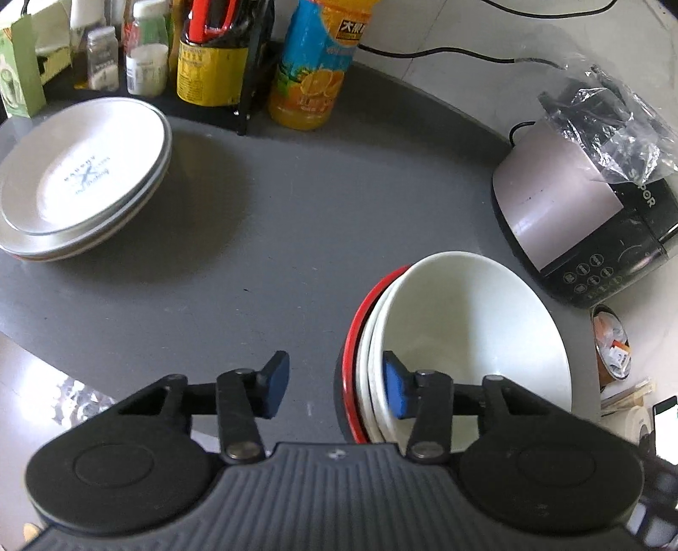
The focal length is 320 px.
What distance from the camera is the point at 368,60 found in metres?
0.410

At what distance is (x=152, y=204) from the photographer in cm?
25.1

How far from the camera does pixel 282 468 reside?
5.3cm

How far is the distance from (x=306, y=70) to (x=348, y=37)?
5.9 cm

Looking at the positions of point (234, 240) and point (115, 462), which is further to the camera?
point (234, 240)

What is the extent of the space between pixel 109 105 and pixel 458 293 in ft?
1.255

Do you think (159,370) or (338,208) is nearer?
(159,370)

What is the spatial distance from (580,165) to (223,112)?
40.3cm

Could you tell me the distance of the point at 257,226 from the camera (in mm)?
278

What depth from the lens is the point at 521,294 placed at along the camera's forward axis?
0.190 metres

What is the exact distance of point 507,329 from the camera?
0.649 feet

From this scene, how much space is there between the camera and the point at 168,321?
0.705 feet

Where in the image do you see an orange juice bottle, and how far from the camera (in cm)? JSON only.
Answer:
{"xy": [318, 63], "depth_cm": 27.3}

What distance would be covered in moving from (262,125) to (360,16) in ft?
0.583

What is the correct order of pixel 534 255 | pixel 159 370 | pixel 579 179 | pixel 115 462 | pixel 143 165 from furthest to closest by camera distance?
pixel 534 255
pixel 579 179
pixel 143 165
pixel 159 370
pixel 115 462

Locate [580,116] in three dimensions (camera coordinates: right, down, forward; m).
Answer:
(0.262, -0.177, 0.224)

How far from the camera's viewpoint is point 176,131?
0.300 m

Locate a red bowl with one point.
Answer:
[360,321]

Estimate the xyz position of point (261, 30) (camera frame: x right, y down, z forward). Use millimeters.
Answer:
(-68, -232, 215)
